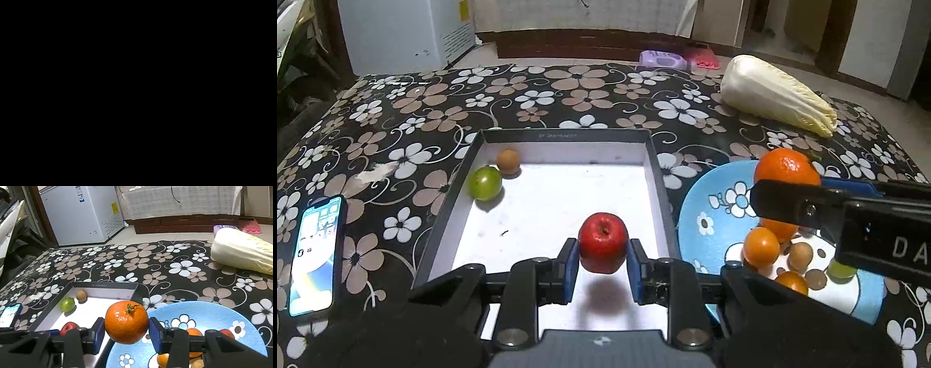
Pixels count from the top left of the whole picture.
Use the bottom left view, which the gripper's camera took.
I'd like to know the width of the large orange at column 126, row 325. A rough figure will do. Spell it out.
Thirty-four millimetres
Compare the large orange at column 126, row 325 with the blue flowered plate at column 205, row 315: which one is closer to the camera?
The large orange
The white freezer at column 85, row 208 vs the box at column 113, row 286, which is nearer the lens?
The box
